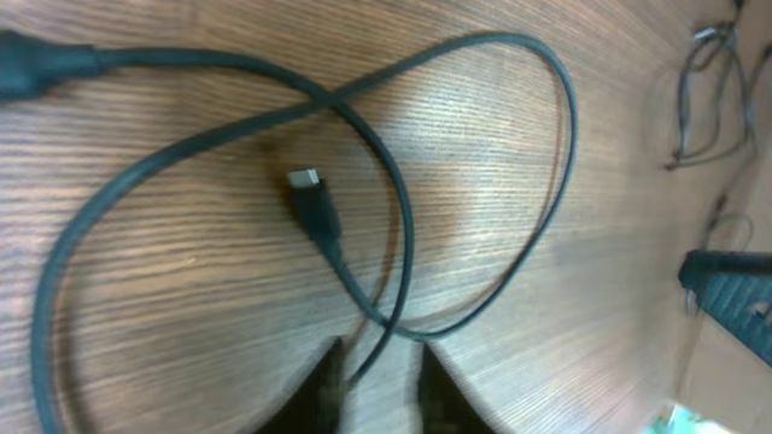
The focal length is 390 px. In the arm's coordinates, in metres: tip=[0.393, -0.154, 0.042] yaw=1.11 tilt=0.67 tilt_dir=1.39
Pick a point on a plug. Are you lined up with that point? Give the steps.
Plug: pixel (41, 64)
Spot straight below the gripper: (285, 275)
Error right in the picture ~ -0.054 m
Error up in the picture ~ 0.067 m
Picture right, in the arm's axes = (cos(yaw), sin(yaw)) = (cos(1.11), sin(1.11)) = (0.445, 0.896)
Picture up, in the arm's axes = (-sin(yaw), cos(yaw)) = (-0.896, 0.445)
Move = error right * picture right + error up * picture up = -0.054 * (0.445, 0.896) + 0.067 * (-0.896, 0.445) = (-0.084, -0.019) m
New position = tip + move = (0.393, -0.154) + (-0.084, -0.019) = (0.309, -0.173) m
Distance to move = sqrt((-0.084)**2 + (-0.019)**2) = 0.086 m
Lined up (within 0.02 m)? 0.086 >= 0.02, so no
